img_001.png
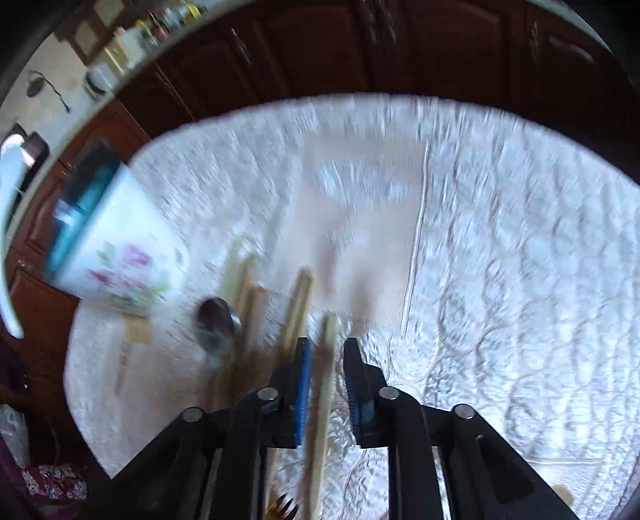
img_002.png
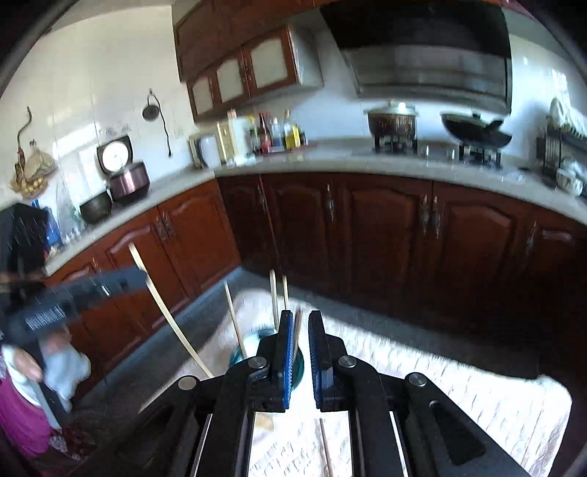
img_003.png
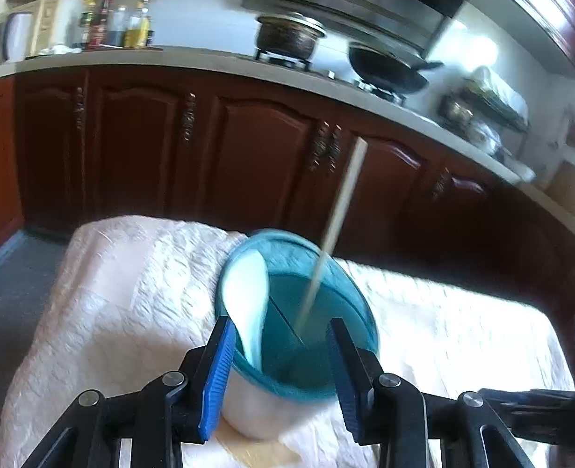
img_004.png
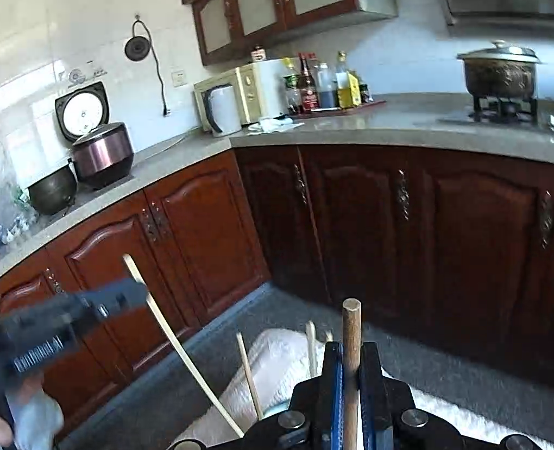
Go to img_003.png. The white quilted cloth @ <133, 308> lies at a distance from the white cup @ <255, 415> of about 16.6 centimetres.
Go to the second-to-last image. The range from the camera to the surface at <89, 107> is 70.1 centimetres.
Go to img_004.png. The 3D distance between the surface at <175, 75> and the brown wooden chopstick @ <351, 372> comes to 189.4 centimetres.
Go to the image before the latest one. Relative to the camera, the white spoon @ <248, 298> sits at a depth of 19.8 centimetres.
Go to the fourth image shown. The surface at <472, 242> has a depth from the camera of 76.9 centimetres.
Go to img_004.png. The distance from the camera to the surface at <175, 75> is 166.6 centimetres.
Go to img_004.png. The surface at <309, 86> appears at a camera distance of 132.1 centimetres.
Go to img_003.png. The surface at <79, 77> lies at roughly 64.0 centimetres from the camera.
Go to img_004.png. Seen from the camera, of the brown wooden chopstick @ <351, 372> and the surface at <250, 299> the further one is the surface at <250, 299>.
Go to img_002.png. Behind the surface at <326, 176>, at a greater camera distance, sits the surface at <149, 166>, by 45.3 centimetres.
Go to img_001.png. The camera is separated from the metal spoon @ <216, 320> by 15.6 centimetres.
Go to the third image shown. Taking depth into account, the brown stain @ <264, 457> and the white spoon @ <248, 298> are 13.9 centimetres apart.
